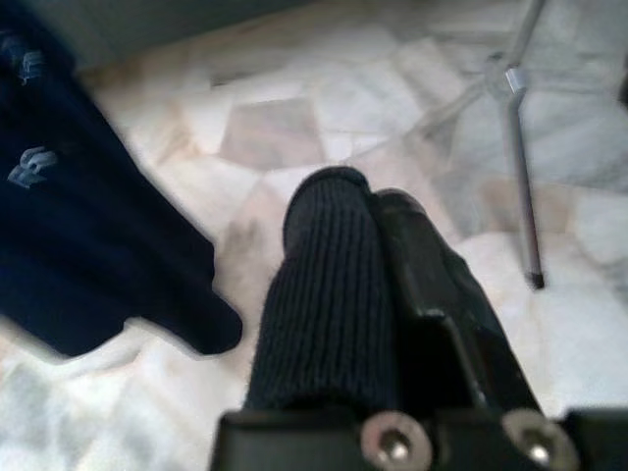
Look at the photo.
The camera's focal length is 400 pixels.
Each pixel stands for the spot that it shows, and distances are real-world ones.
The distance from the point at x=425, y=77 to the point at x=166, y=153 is 726 millimeters.
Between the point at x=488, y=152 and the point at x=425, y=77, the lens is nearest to the point at x=488, y=152.
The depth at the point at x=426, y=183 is 883 millimeters.
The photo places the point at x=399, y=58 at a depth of 1113 millimeters.
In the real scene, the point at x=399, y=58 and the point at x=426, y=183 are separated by 443 millimeters, point to point.
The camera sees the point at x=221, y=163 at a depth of 1015 millimeters.
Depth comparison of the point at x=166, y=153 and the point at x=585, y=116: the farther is the point at x=166, y=153.
